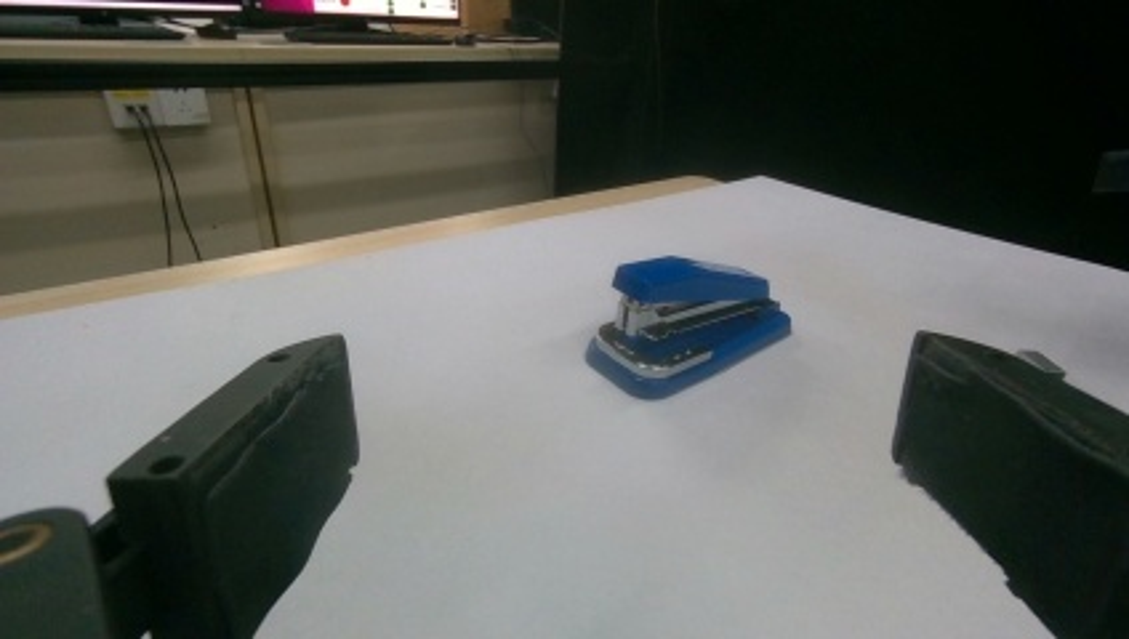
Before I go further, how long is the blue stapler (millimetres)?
109 millimeters
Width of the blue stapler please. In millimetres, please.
72 millimeters
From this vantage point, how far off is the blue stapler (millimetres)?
325 millimeters
